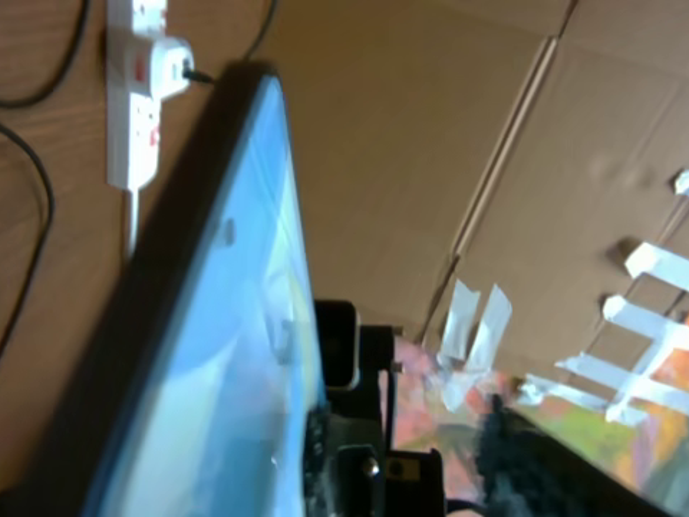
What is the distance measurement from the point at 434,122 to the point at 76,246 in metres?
0.564

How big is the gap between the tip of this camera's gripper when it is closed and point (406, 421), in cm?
105.4

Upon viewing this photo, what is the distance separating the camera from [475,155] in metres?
0.784

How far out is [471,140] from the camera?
30.47 inches

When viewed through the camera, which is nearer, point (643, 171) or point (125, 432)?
point (125, 432)

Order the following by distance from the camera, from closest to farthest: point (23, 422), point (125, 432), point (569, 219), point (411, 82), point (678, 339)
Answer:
point (125, 432)
point (23, 422)
point (411, 82)
point (569, 219)
point (678, 339)

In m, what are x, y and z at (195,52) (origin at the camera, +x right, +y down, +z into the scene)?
(-0.179, -0.248, 0.554)

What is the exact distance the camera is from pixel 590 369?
36.98 inches

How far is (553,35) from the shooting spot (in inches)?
27.38

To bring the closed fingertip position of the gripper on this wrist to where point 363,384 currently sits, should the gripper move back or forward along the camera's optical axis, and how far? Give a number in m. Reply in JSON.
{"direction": "forward", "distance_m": 0.130}

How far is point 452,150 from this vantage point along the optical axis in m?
0.785

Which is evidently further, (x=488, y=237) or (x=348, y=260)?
(x=348, y=260)

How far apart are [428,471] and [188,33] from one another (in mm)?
520

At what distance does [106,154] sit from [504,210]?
24.88 inches

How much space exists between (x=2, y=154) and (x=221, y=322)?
1.121ft

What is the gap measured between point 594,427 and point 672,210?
19.42 inches

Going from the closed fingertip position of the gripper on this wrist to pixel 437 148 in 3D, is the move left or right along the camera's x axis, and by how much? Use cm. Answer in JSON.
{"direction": "right", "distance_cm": 15.9}

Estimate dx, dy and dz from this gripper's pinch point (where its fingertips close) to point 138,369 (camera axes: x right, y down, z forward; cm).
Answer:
(-2.0, -2.1, -4.3)

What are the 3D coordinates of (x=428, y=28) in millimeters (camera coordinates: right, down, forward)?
(128, -352, 715)

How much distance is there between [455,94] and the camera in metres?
0.748

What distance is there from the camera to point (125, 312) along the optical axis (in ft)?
0.186

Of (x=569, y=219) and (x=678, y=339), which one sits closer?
(x=569, y=219)

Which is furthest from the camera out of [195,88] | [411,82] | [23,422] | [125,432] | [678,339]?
[678,339]

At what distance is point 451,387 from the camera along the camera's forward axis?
1.014 metres

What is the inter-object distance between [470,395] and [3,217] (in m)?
0.920

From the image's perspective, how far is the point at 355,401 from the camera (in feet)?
0.730

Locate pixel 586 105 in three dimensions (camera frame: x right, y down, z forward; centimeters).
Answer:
(37.3, -23.6, 72.8)
